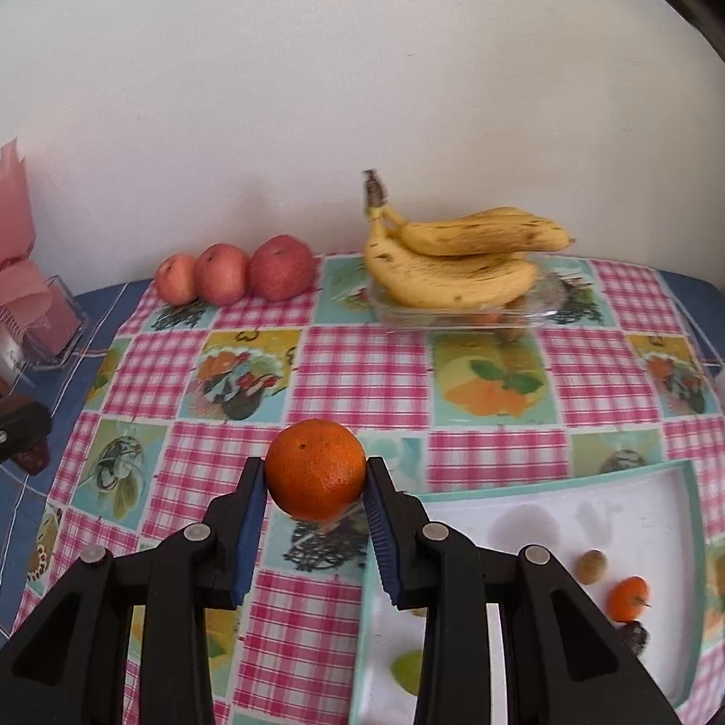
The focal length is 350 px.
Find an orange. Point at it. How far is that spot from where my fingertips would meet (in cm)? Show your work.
Where the fingertips would meet: pixel (314, 473), depth ≈ 12.9 cm
Orange: pixel (314, 463), depth ≈ 10.8 cm
Ahead = object depth - fingertip depth = 10.8 - 12.9 = -2.1 cm
Right of the fingertips ≈ 0.0 cm
Down from the fingertips ≈ -0.9 cm
Distance = √(ahead² + right² + down²) = √((-2.1)² + 0.0² + (-0.9)²) = 2.3 cm
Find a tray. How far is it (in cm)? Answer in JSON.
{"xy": [544, 299], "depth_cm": 25.7}
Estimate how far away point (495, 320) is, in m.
0.276
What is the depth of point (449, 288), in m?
0.273
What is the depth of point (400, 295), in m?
0.286
